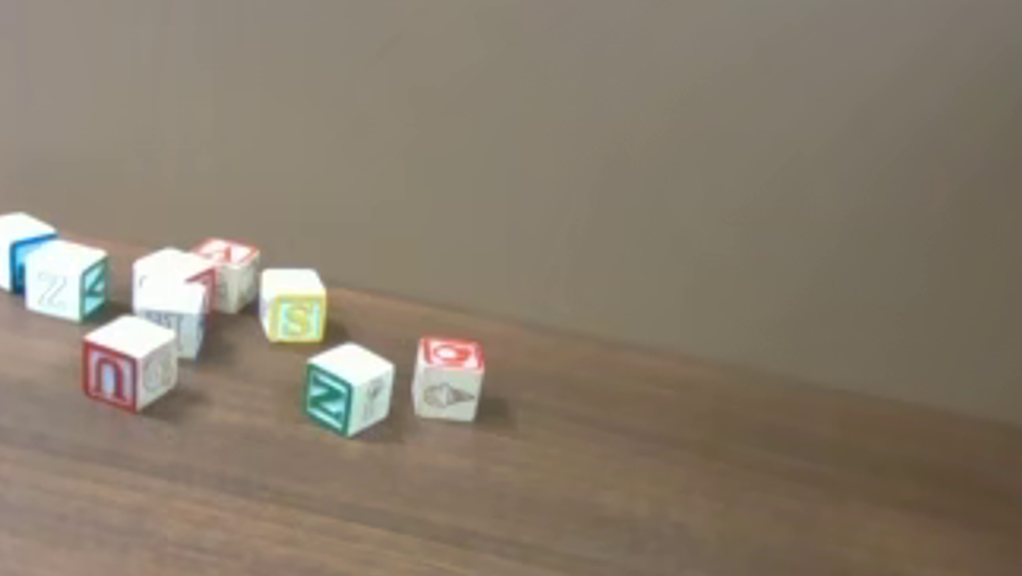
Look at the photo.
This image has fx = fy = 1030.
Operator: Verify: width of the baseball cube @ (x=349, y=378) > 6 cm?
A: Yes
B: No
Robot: B
